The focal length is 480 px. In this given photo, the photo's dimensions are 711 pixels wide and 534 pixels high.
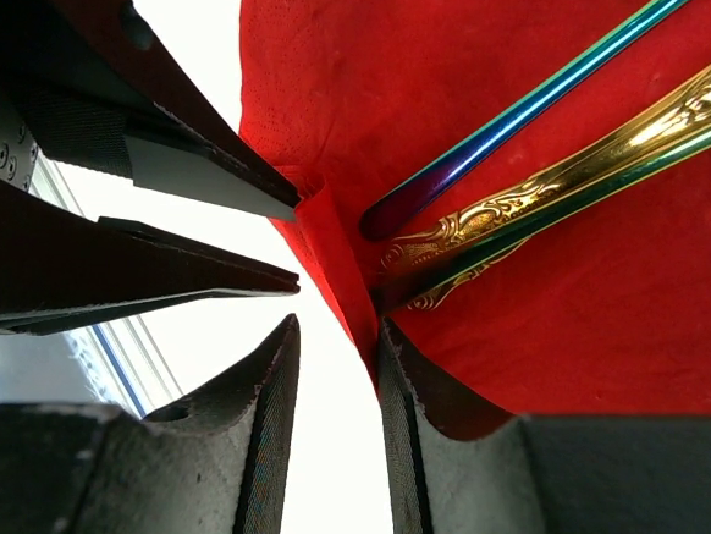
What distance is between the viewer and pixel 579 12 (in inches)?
4.31

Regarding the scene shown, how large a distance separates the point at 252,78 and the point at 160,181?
62mm

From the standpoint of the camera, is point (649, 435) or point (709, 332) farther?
point (709, 332)

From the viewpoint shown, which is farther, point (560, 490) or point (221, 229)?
point (221, 229)

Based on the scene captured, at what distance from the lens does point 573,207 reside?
12.1 centimetres

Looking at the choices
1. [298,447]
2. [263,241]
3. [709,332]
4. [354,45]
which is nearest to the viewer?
[709,332]

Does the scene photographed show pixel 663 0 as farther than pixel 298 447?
No

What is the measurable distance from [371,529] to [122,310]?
0.532 feet

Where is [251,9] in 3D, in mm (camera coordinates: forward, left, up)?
(167, 37, 91)

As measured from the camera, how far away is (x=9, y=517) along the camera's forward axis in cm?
2.9

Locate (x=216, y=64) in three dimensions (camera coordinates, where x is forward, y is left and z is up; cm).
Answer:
(18.7, 5.5, 8.0)

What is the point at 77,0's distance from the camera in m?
0.079

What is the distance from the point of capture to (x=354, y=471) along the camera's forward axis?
0.212 metres

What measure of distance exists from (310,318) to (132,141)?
0.349ft

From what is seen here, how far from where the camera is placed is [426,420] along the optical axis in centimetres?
7.1

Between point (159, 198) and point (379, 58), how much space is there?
15.0 cm

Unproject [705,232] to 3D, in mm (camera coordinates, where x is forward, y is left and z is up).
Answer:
(107, -78, 8)

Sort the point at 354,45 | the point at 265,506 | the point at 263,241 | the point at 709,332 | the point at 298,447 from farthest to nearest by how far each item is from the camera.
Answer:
the point at 298,447 → the point at 263,241 → the point at 354,45 → the point at 709,332 → the point at 265,506

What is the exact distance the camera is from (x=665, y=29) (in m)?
0.101

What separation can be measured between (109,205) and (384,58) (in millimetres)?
208

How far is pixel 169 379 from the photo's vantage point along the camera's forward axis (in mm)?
298

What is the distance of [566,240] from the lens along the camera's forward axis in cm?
12.7

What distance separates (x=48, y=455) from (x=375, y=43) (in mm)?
139
